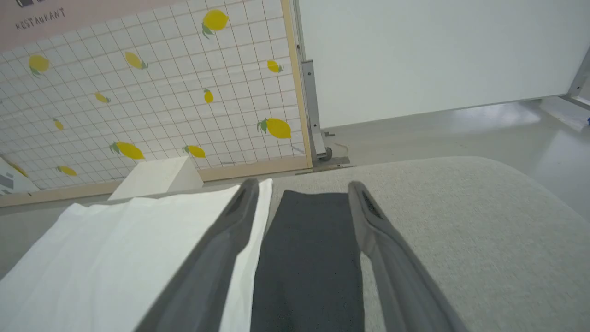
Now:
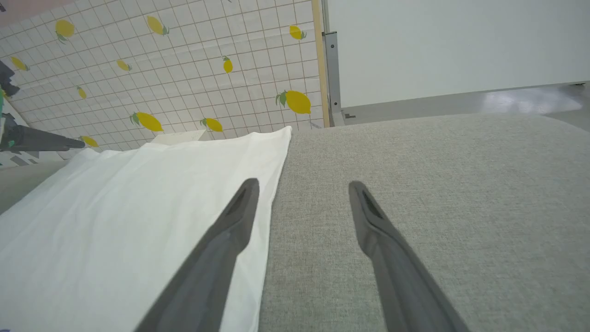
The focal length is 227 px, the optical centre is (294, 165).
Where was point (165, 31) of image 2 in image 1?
[143, 66]
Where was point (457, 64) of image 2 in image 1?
[425, 86]
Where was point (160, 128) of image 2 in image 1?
[141, 156]
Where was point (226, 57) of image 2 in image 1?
[206, 89]
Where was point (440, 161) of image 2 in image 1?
[397, 222]
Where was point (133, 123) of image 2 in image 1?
[113, 152]
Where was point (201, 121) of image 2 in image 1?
[183, 148]
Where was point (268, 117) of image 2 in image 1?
[250, 142]
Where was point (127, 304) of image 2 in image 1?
out of view
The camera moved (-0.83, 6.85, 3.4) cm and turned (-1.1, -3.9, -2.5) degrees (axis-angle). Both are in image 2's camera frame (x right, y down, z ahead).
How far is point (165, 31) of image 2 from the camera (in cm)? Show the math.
Match in image 1: (143, 66)
Lens distortion: small
Without the rotation = (143, 66) rotated by (1.1, 3.9, 2.5) degrees = (168, 59)
Disparity in y = 59 - 31 = 28 px
Pixels from centre = 59 - 165 = -106 px
Depth = (focal length × move down - pixels from centre × move ahead) / disparity = (227 × 6.85 - (-106) × 3.4) / 28 = (1554.95 - (-360.4)) / 28 = 1915.35 / 28 = 68.4 cm
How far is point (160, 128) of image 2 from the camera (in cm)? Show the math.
Match in image 1: (141, 156)
Lens distortion: small
Without the rotation = (141, 156) rotated by (1.1, 3.9, 2.5) degrees = (163, 146)
Disparity in y = 146 - 128 = 18 px
Pixels from centre = 146 - 165 = -19 px
Depth = (focal length × move down - pixels from centre × move ahead) / disparity = (227 × 6.85 - (-19) × 3.4) / 18 = (1554.95 - (-64.6)) / 18 = 1619.55 / 18 = 90.0 cm
